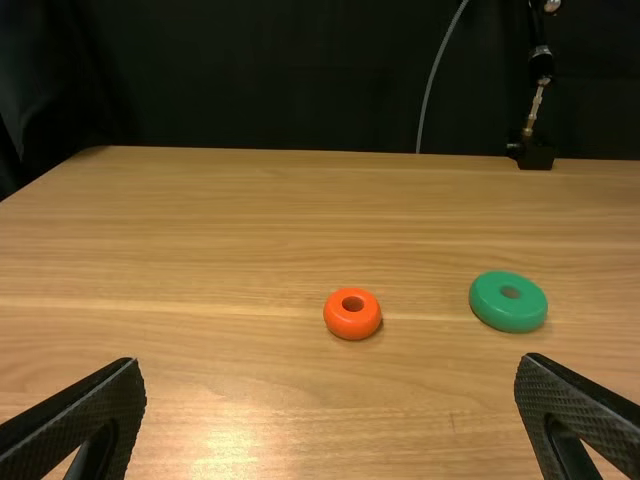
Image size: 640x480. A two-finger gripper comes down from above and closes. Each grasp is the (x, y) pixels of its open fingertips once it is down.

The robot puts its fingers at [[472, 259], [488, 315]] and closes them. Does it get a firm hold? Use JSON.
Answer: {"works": false, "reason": "finger_hits_object"}

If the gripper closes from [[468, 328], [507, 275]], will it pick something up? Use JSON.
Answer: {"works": true}

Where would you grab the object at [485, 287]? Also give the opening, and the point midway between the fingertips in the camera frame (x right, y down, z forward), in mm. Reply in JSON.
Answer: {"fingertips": [[456, 288], [558, 325]], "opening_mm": 79, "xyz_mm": [146, 55, 315]}

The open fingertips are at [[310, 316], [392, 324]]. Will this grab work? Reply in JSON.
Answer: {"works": true}

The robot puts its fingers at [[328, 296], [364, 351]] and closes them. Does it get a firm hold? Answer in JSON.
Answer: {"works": true}

